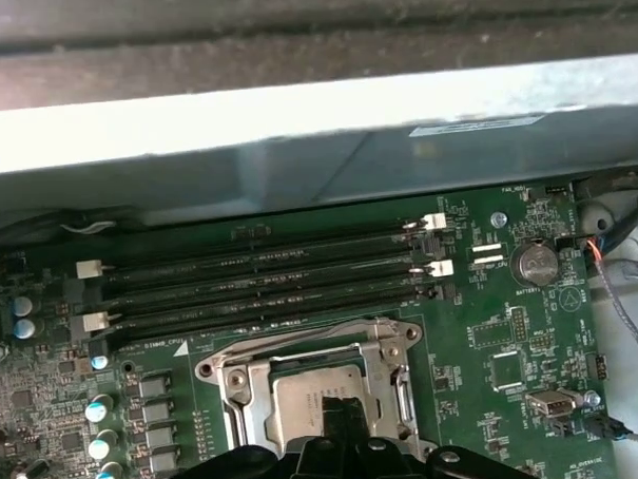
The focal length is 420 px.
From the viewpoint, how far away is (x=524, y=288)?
20.4cm

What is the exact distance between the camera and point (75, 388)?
6.80 inches

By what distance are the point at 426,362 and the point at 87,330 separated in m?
0.146

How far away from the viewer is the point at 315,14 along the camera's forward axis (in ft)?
0.130

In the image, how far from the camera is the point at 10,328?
0.560ft

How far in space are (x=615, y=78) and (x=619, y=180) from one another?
0.592 ft

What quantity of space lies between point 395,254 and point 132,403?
0.132 m

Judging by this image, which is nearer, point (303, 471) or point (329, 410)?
point (303, 471)

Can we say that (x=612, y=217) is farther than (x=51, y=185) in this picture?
Yes

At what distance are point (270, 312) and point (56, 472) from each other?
11.0 cm

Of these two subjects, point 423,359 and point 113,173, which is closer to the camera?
point 113,173

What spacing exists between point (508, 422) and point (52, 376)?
208 mm

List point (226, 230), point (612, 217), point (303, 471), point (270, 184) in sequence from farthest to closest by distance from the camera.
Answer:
point (612, 217) → point (226, 230) → point (270, 184) → point (303, 471)

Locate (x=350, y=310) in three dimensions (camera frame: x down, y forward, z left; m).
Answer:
(0.032, 0.189, -0.014)

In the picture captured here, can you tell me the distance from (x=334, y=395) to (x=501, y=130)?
5.09 inches

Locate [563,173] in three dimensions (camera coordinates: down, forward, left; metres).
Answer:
(-0.032, 0.205, -0.120)

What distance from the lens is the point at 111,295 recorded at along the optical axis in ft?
0.560

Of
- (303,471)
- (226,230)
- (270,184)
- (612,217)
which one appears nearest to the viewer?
(303,471)

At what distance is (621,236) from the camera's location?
22.6 cm

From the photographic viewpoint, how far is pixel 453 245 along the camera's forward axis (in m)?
0.200

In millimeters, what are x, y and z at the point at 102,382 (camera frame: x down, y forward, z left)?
(61, 174, 92)

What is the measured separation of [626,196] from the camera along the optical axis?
23.5 cm

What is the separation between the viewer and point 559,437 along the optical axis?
0.665ft
